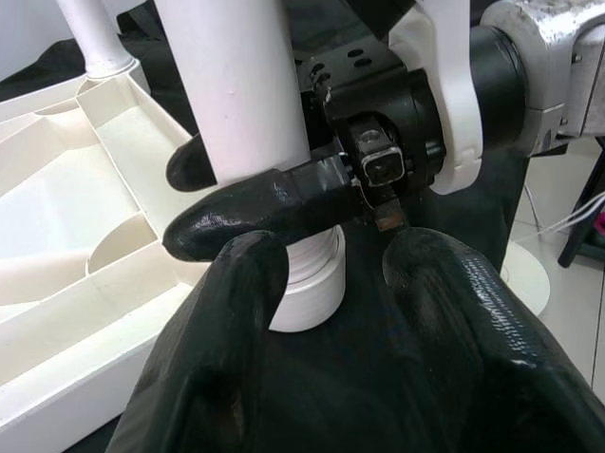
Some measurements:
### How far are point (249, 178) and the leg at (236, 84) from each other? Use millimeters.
30

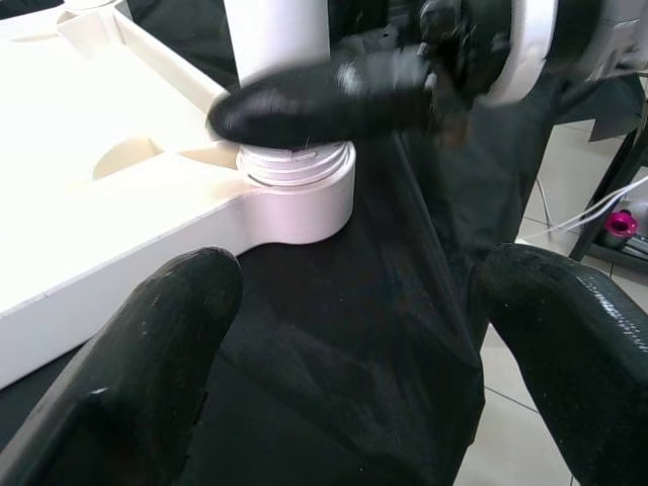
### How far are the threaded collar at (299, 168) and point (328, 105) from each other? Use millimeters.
58

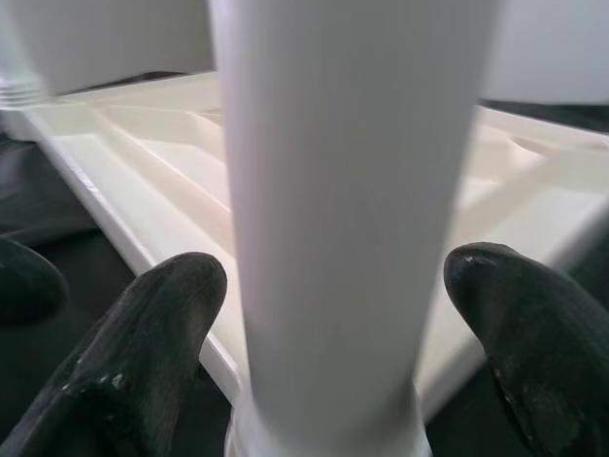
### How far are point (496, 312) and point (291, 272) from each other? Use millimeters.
41

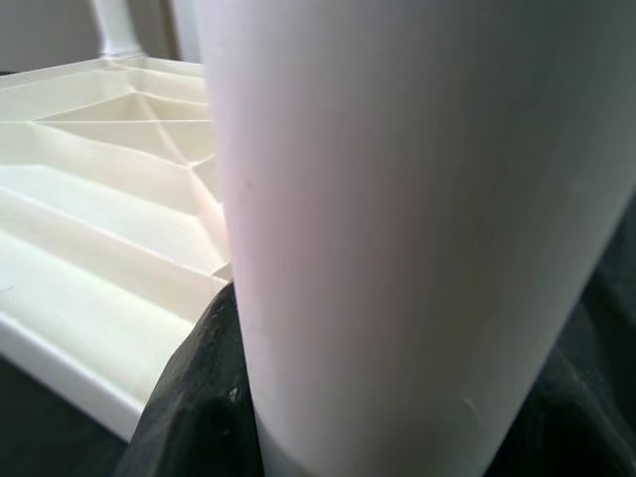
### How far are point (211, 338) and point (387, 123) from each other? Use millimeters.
42

